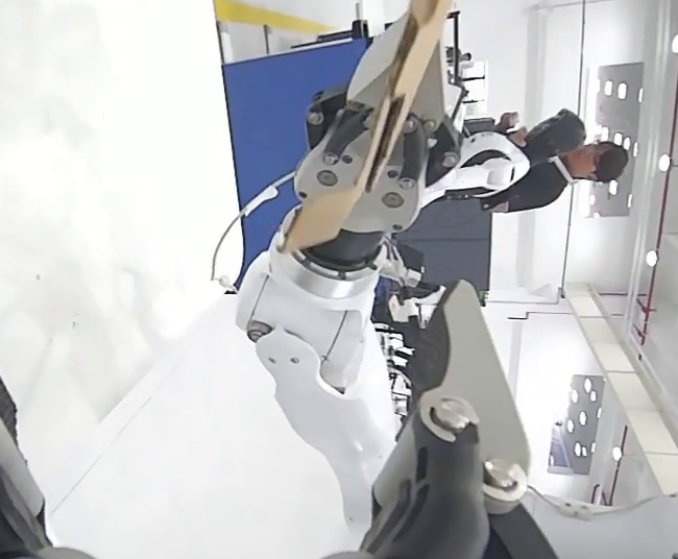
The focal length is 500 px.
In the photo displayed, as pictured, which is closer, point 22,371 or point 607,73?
point 22,371

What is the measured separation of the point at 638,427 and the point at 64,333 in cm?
776.3

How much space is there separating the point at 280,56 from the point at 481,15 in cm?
711.4

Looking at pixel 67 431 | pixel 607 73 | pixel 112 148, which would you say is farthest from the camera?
pixel 607 73

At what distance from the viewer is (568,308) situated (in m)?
7.266

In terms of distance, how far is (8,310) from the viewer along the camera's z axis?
28.7cm

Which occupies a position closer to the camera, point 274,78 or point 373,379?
point 373,379

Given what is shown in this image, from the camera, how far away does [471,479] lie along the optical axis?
0.086 metres

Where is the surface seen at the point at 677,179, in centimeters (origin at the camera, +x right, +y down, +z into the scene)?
(417.7, -125.7, 728.5)

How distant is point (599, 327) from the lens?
7.324m

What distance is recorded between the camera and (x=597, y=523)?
51.5 centimetres

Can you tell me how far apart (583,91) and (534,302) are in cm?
286.1

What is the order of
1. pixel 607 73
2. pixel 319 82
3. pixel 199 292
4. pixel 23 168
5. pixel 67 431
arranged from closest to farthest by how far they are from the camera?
1. pixel 23 168
2. pixel 67 431
3. pixel 199 292
4. pixel 319 82
5. pixel 607 73

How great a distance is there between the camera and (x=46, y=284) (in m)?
0.322

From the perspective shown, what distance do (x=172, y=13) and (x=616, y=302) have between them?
8.094 m

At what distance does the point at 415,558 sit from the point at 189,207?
1.689ft

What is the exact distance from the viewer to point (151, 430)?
1688 millimetres

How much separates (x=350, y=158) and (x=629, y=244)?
806.0 centimetres

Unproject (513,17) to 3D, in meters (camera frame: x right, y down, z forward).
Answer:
(2.292, -3.489, 7.245)

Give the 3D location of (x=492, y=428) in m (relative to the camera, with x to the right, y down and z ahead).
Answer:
(0.027, 0.027, 0.099)

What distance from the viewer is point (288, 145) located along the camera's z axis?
1184 mm

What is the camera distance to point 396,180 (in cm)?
28.9
